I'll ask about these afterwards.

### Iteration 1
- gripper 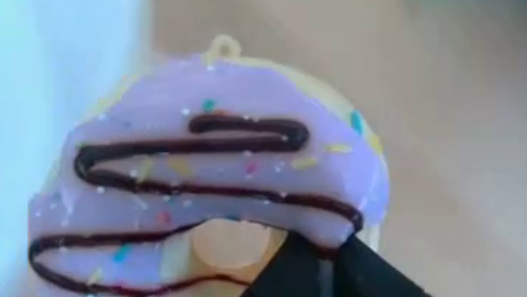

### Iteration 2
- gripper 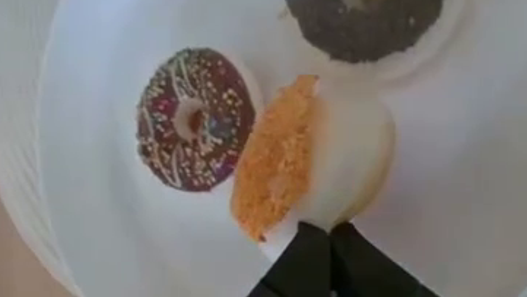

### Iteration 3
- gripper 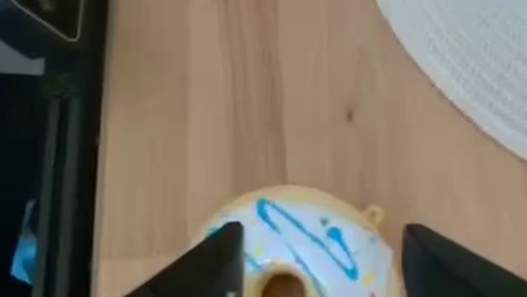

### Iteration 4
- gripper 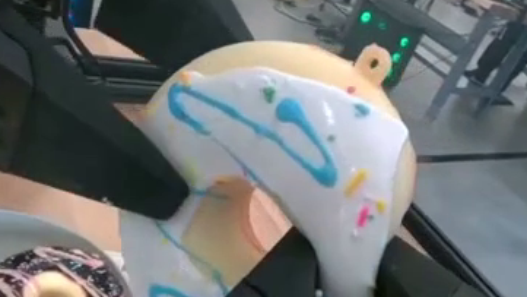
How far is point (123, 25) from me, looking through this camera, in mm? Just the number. 164
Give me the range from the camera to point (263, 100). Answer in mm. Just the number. 97
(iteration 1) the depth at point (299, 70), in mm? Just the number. 229
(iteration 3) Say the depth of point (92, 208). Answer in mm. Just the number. 235
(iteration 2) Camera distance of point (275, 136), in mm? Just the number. 119
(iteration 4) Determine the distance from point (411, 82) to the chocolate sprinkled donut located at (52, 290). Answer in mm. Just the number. 3551
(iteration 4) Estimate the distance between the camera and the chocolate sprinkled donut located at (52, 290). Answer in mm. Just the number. 281
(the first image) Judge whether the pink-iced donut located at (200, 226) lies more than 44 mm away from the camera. yep
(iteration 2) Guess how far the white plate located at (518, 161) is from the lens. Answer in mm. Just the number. 113
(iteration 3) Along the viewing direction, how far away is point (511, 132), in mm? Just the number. 182
